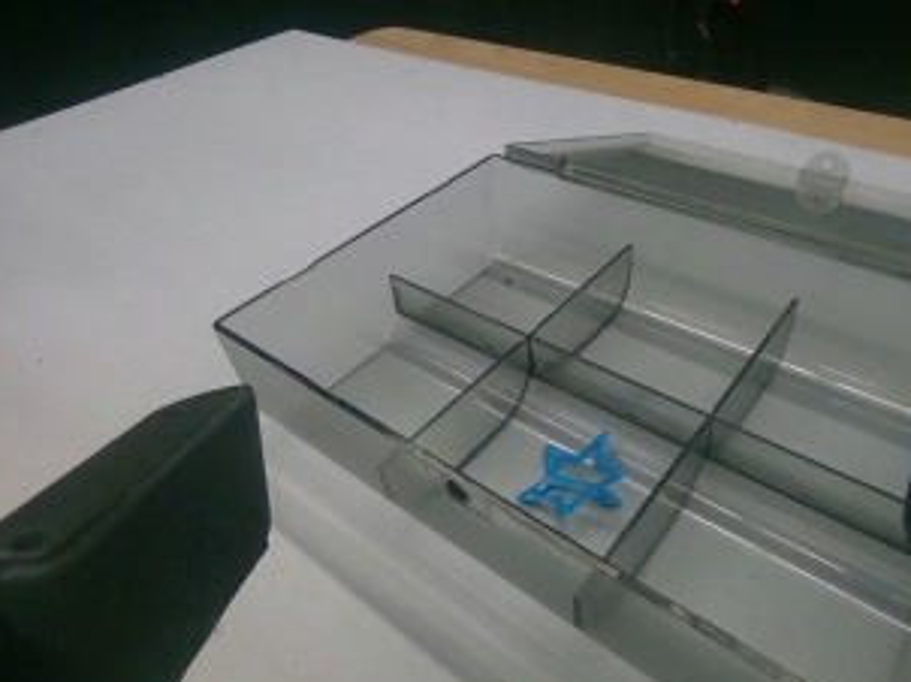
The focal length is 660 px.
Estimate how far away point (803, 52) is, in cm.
174.1
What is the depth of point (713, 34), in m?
1.815
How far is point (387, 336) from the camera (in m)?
0.236
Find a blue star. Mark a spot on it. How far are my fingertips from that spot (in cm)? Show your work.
Where the fingertips would meet: pixel (563, 400), depth ≈ 11.2 cm
Blue star: pixel (559, 490), depth ≈ 18.4 cm
Forward = object depth - fingertip depth = 18.4 - 11.2 = 7.2 cm
Right of the fingertips ≈ 0.5 cm
Down from the fingertips ≈ 3.0 cm
Distance = sqrt(forward^2 + right^2 + down^2) = sqrt(7.2^2 + 0.5^2 + 3.0^2) = 7.8 cm
